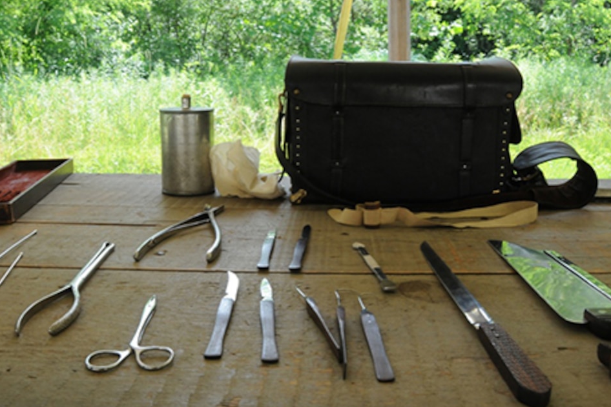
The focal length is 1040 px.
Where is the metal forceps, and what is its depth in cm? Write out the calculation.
Location: (66, 291)
Edges: (18, 335), (115, 247)
Span in the image = √((115 - 18)² + (335 - 247)²) = 131 px
Real span ≈ 14.3 cm
Distance = focal length · real span / span in the image = 1040 · 14.3 / 131 = 113.5 cm
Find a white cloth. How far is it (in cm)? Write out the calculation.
Location: (242, 172)
Edges: (210, 152), (283, 196)
Span in the image = √((283 - 210)² + (196 - 152)²) = 85 px
Real span ≈ 12.8 cm
Distance = focal length · real span / span in the image = 1040 · 12.8 / 85 = 156.6 cm
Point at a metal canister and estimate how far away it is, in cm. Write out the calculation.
Location: (186, 149)
Edges: (186, 94), (187, 194)
Span in the image = √((187 - 186)² + (194 - 94)²) = 100 px
Real span ≈ 15.1 cm
Distance = focal length · real span / span in the image = 1040 · 15.1 / 100 = 157.0 cm
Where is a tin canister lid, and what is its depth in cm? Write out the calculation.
Location: (185, 107)
Edges: (159, 109), (212, 108)
Span in the image = √((212 - 159)² + (109 - 108)²) = 53 px
Real span ≈ 7.9 cm
Distance = focal length · real span / span in the image = 1040 · 7.9 / 53 = 155.0 cm
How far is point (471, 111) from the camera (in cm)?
153.1
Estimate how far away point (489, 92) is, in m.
1.53
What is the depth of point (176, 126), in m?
1.56
